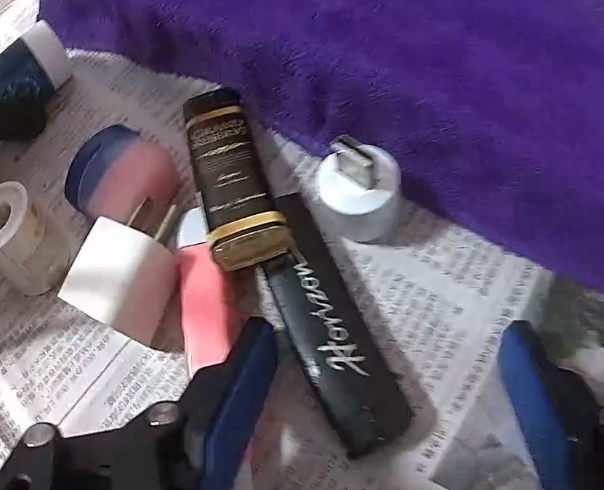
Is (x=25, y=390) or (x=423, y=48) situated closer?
(x=25, y=390)

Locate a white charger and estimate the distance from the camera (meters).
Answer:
(120, 267), 0.119 meters

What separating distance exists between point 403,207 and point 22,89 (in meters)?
0.179

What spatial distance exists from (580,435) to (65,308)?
15.5 cm

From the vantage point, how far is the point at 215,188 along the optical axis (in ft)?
0.432

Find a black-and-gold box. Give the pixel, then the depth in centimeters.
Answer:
[232, 184], 13.2 centimeters

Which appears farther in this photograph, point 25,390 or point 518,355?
point 25,390

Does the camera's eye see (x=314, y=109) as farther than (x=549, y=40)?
No

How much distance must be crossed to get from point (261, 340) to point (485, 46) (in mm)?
148

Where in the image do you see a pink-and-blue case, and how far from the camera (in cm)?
[120,169], 14.3 cm

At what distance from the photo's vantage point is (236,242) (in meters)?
0.120

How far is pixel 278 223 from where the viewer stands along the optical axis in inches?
4.81

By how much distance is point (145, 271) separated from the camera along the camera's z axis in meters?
0.122

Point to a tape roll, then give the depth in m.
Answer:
(7,228), 0.125 m

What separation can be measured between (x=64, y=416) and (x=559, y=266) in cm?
16.4

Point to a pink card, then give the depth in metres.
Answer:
(207,308), 0.124 metres

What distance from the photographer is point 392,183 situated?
0.119 meters

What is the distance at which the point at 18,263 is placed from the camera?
129mm

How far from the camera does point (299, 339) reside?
0.118 m

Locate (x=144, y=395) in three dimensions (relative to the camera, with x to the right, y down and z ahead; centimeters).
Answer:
(-5.0, 4.6, 12.6)

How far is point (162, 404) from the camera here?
8.5 cm

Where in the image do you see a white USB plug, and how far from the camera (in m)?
[359,184], 0.121 m

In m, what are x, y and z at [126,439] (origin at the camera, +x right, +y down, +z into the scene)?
(-0.034, 0.036, 0.074)
